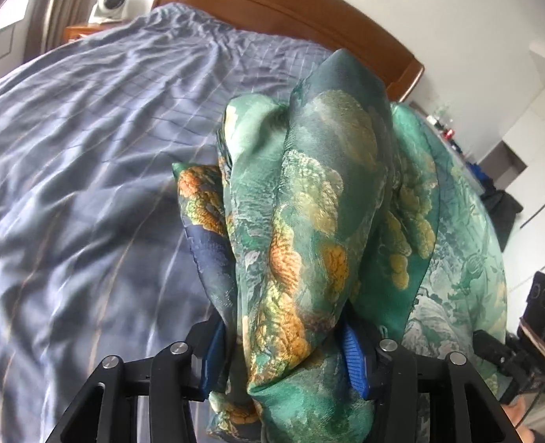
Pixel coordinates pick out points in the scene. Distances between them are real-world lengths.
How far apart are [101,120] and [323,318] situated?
1.311 feet

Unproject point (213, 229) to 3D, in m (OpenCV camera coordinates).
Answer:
(-0.032, 0.004, 0.130)

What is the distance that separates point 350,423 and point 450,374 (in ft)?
0.150

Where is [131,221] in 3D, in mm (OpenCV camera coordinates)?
(-128, -2, 195)

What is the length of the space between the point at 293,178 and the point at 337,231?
1.02 inches

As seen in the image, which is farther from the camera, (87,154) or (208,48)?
(208,48)

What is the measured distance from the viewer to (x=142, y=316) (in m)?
0.152

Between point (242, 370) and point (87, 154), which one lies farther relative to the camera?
point (87, 154)

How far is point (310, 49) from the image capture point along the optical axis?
1078mm

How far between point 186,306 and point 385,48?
6.296 ft

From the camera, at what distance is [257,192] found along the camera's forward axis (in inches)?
4.65

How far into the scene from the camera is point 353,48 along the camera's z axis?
4.233 ft

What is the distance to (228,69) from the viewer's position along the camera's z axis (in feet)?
2.363

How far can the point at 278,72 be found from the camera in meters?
0.985

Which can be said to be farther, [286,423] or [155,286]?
[155,286]

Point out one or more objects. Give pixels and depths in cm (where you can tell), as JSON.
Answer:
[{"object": "bed", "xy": [86, 182], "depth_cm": 20.8}, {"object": "large green garment", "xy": [315, 221], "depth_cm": 8.5}, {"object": "brown wooden headboard", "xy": [303, 13]}]

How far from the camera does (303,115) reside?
0.309 ft

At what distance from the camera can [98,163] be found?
0.236 meters
